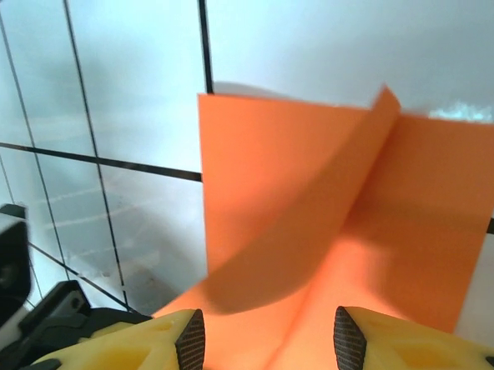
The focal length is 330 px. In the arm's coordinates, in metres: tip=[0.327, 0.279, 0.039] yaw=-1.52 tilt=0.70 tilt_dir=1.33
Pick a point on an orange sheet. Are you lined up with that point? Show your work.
Orange sheet: pixel (338, 206)
Going straight down, the gripper lands at: (316, 287)
Offset right in the picture ≈ 0.009 m
Offset up in the picture ≈ 0.031 m
Picture right, in the arm's axes = (cos(yaw), sin(yaw)) = (cos(-1.52), sin(-1.52)) = (0.051, -0.999)
Picture up, in the arm's axes = (-sin(yaw), cos(yaw)) = (0.999, 0.051)
Move = offset right × picture right + offset up × picture up = 0.009 × (0.051, -0.999) + 0.031 × (0.999, 0.051) = (0.031, -0.007) m
Goal = tip + move = (0.327, 0.279) + (0.031, -0.007) = (0.358, 0.272) m
Length of the move = √(0.031² + (-0.007)²) = 0.032 m
Lined up (within 0.02 m)? 0.032 ≥ 0.02, so no
